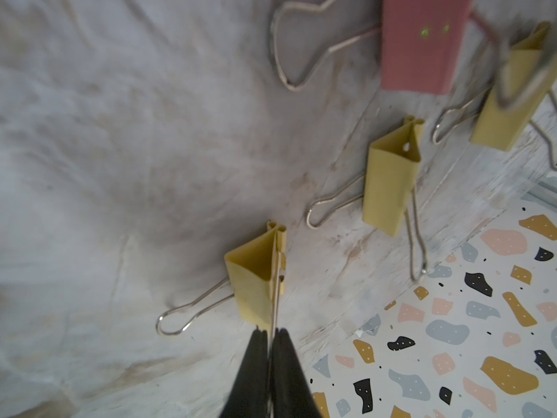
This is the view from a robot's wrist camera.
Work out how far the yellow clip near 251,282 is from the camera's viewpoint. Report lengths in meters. Around 0.09 metres
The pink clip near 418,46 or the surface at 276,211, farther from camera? The surface at 276,211
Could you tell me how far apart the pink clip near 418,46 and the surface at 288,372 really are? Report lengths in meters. Around 0.09 metres
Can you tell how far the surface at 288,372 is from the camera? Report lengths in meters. Around 0.07 metres
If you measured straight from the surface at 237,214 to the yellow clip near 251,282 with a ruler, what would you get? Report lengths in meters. Around 0.03 metres
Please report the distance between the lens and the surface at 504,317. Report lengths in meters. Around 0.40 metres
